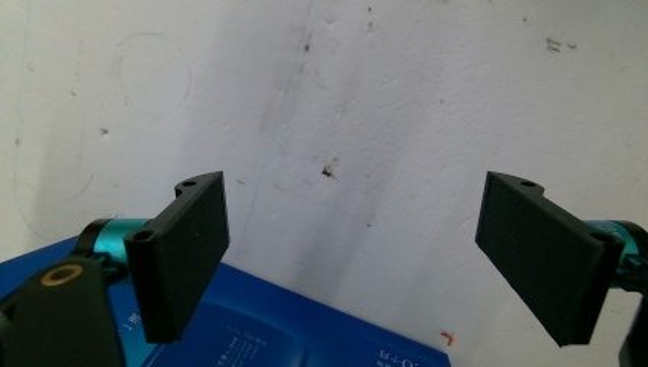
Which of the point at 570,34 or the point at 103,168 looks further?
the point at 103,168

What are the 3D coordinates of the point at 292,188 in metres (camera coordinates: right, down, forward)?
(-0.020, 0.003, 0.215)

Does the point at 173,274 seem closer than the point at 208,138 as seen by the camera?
Yes

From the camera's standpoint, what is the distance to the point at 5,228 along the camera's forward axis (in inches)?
9.84

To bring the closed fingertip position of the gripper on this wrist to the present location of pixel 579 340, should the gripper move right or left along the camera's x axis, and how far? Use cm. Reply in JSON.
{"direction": "right", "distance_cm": 4.4}

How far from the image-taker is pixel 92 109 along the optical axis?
22.3 centimetres

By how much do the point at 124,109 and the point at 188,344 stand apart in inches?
6.20

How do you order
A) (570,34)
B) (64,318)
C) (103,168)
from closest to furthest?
(64,318)
(570,34)
(103,168)

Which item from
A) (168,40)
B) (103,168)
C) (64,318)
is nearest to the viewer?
(64,318)

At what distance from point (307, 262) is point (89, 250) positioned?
0.158 m

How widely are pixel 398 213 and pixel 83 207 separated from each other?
22.2 centimetres

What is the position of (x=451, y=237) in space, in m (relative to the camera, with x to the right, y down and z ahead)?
(0.080, 0.034, 0.207)

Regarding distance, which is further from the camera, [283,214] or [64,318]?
[283,214]

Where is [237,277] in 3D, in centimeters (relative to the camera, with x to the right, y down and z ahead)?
(-5.8, 6.3, 22.1)

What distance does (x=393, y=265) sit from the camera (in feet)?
0.706

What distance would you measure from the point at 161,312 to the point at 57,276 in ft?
0.067

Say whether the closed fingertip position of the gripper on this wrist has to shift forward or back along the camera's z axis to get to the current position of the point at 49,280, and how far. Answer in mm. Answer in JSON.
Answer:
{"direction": "back", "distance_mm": 52}

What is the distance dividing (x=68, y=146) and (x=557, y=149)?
1.039 ft

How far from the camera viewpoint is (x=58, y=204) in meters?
0.240

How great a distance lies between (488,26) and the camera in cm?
18.3

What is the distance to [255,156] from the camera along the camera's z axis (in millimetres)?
214

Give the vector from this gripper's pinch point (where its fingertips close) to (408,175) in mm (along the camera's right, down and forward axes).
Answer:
(42, -13, 90)

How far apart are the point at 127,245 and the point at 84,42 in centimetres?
21.8

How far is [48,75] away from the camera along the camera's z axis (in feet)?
0.732

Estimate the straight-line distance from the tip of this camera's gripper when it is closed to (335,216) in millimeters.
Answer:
102

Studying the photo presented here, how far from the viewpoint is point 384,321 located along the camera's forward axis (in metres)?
0.223

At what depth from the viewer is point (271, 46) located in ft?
0.657
